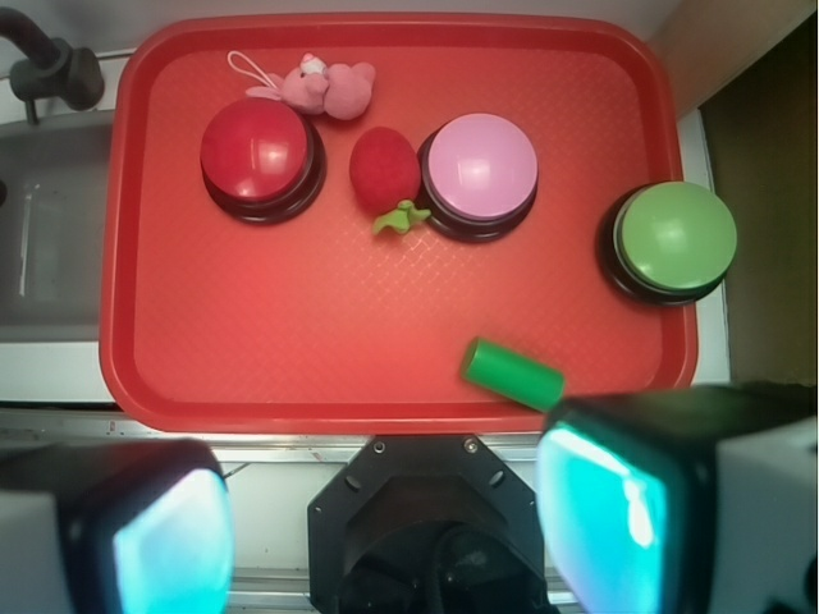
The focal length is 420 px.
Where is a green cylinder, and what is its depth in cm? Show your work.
Pixel: (513, 374)
Opposite edges: (505, 396), (522, 356)
Apparent size = √((522 − 505)² + (396 − 356)²) = 43 px
Actual size ≈ 2.8 cm
Distance = focal length × actual size / apparent size = 420 × 2.8 / 43 = 27.3 cm
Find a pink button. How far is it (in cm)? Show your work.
Pixel: (481, 173)
Opposite edges: (429, 146), (534, 190)
Apparent size = √((534 − 429)² + (190 − 146)²) = 114 px
Actual size ≈ 7.5 cm
Distance = focal length × actual size / apparent size = 420 × 7.5 / 114 = 27.6 cm
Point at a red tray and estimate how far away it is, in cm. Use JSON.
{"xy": [320, 371], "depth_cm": 29.6}
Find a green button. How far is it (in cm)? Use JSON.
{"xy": [675, 239], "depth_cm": 26.0}
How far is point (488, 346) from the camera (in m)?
0.28
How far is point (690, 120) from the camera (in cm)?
32.7
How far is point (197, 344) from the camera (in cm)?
29.6
